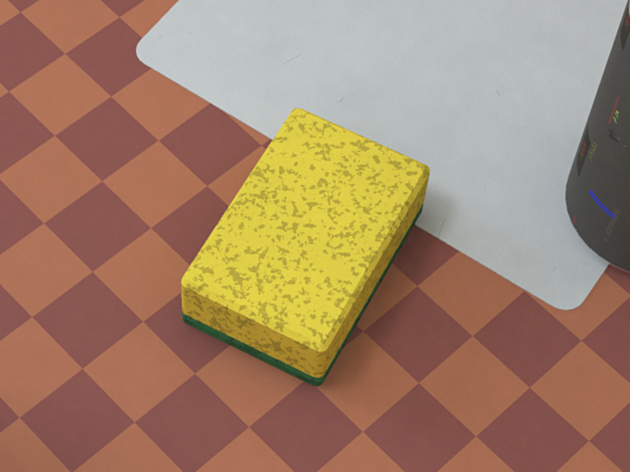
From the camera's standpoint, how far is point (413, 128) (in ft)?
2.132

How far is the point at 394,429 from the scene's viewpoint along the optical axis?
0.581 meters

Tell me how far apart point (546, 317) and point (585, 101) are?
0.336ft

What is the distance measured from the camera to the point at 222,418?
1.902 feet

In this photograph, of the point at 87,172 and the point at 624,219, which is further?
the point at 87,172

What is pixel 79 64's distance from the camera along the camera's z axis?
658mm

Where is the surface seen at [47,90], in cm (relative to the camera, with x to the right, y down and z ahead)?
(-10.6, -5.8, 65.0)

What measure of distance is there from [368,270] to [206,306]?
59 mm

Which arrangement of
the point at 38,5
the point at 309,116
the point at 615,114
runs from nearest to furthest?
the point at 615,114, the point at 309,116, the point at 38,5

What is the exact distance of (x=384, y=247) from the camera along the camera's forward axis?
0.587 m

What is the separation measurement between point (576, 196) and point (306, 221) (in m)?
0.105

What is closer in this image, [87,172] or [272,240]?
[272,240]

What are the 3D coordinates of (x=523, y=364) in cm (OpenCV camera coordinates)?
(7.6, 4.7, 59.8)

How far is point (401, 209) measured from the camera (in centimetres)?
59.4

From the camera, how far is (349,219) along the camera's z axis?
590mm

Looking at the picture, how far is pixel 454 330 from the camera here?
1.980ft

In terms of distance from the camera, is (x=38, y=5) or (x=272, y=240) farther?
(x=38, y=5)

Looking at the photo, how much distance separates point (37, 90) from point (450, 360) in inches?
7.78

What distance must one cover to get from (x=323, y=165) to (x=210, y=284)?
0.214 feet

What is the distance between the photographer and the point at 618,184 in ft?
1.902

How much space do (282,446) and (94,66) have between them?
0.182 meters

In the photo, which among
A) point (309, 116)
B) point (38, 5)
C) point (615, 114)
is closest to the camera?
point (615, 114)

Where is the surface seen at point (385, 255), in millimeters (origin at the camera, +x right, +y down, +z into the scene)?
(26, 7, 593)
